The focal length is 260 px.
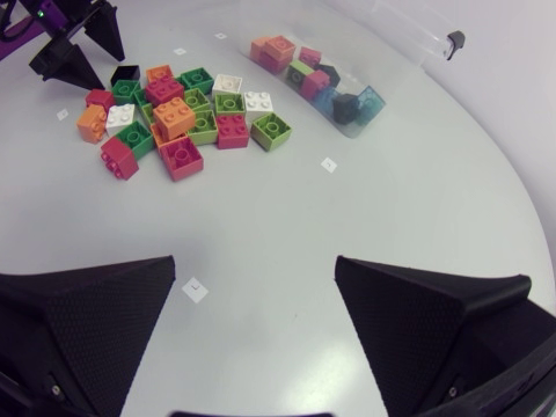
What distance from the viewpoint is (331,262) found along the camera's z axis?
0.247 m

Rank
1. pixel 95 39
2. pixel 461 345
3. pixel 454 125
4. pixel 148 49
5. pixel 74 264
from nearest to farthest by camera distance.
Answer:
1. pixel 461 345
2. pixel 74 264
3. pixel 95 39
4. pixel 148 49
5. pixel 454 125

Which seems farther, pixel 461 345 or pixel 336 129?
pixel 336 129

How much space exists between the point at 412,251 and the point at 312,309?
14.1 centimetres

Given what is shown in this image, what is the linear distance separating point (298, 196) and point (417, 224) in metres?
0.157

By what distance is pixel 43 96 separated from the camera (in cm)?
24.2

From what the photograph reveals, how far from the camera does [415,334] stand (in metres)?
0.055

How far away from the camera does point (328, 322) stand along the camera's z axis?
221mm

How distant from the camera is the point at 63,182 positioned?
0.209 m

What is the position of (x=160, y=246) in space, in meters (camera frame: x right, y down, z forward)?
(-0.102, 0.034, 0.214)

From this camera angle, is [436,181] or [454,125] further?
[454,125]

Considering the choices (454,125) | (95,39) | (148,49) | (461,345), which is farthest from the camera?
(454,125)

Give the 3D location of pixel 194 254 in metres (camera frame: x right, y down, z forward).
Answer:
(-0.072, 0.040, 0.219)

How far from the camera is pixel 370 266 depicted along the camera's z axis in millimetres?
80

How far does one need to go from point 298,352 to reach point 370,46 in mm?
289

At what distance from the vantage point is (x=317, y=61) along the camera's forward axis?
10.69 inches

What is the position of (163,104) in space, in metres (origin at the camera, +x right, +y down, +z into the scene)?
(-0.108, -0.099, 0.221)

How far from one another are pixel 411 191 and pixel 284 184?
0.570 ft

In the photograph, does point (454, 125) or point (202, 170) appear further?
point (454, 125)

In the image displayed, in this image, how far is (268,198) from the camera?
259 millimetres

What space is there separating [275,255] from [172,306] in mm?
102

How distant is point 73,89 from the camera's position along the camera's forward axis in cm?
25.9

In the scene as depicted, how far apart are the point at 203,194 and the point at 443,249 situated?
0.294 meters
